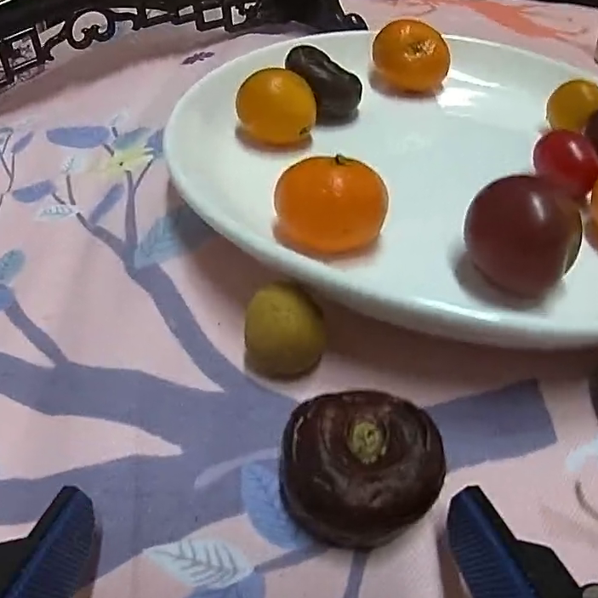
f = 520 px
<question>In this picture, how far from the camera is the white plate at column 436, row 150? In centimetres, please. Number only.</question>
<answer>23.1</answer>
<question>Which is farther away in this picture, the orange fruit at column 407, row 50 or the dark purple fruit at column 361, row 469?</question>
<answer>orange fruit</answer>
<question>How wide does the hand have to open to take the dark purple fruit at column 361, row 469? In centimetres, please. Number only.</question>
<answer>4.0</answer>
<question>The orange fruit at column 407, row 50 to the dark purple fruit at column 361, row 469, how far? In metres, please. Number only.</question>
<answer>0.243</answer>
